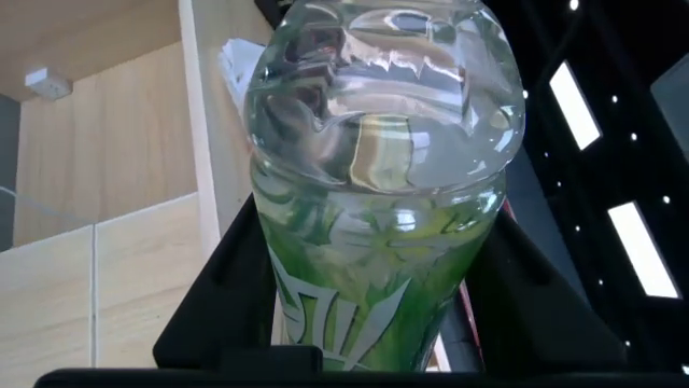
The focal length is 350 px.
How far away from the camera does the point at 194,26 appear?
0.36 meters

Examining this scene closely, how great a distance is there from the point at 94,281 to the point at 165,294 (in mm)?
91

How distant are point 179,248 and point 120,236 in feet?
0.26

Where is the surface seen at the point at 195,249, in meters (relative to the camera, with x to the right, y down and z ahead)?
(-0.133, 0.050, 0.316)

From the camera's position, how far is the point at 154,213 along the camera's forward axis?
0.34 meters

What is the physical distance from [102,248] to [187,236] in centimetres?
10.6

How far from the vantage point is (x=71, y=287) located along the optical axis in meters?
0.35

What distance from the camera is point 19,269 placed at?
382 millimetres

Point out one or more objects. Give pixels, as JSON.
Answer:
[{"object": "green bottle", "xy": [376, 162]}]

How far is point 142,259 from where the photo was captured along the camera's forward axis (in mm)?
334

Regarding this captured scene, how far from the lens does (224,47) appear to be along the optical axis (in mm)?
452

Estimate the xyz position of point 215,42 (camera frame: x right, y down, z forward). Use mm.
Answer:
(-154, -183, 423)

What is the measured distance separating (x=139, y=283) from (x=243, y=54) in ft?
1.05

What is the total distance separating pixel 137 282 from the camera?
0.33 metres

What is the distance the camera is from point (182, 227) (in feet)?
1.07
